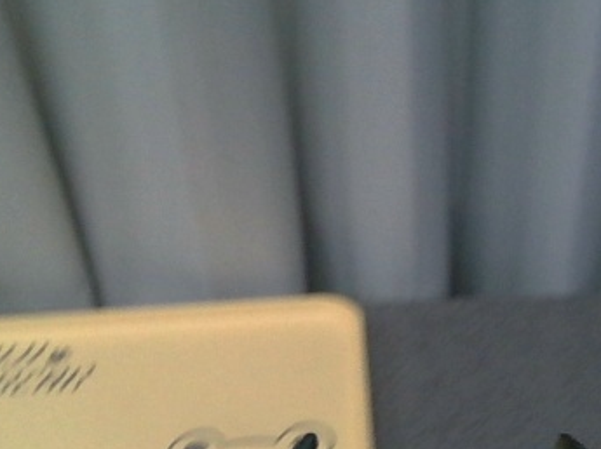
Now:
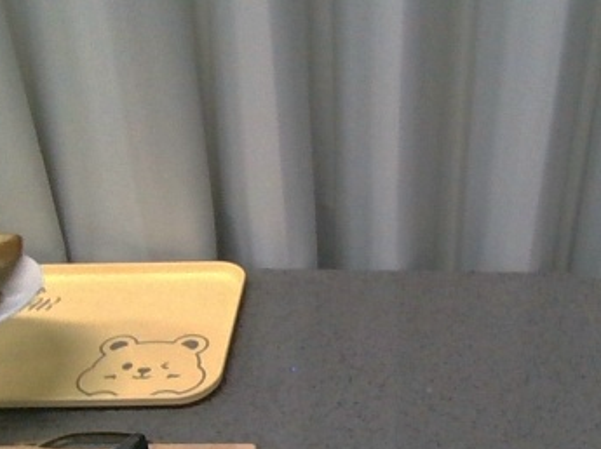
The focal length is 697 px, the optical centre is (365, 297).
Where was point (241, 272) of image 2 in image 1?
[356, 311]
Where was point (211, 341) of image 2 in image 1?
[339, 435]
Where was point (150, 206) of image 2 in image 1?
[215, 224]
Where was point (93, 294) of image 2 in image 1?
[141, 359]
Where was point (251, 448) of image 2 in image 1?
out of view
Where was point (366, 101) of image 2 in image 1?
[532, 53]
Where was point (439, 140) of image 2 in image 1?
out of view
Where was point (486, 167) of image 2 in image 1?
out of view
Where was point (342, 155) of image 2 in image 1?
[486, 135]
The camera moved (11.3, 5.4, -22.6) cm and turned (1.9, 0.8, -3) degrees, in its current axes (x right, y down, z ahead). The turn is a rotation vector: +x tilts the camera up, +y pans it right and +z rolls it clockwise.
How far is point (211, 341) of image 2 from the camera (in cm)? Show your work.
Match in image 1: (339, 435)
Lens distortion: small
Without the rotation = (339, 435) rotated by (-1.9, -0.8, 3) degrees = (321, 457)
Parallax in y = 457 − 341 = 116 px
Pixels from centre = 457 − 297 = 160 px
Depth = (focal length × move down − pixels from centre × move ahead) / parallax = (697 × 5.4 − 160 × (-22.6)) / 116 = (3763.8 − (-3616)) / 116 = 7379.8 / 116 = 63.6 cm
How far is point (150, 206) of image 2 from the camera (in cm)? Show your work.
Match in image 1: (215, 224)
Lens distortion: small
Without the rotation = (215, 224) rotated by (-1.9, -0.8, 3) degrees = (209, 239)
Parallax in x = 209 − 150 = 59 px
Pixels from centre = 209 − 365 = -156 px
Depth = (focal length × move right − pixels from centre × move ahead) / parallax = (697 × 11.3 − (-156) × (-22.6)) / 59 = (7876.1 − 3525.6) / 59 = 4350.5 / 59 = 73.7 cm
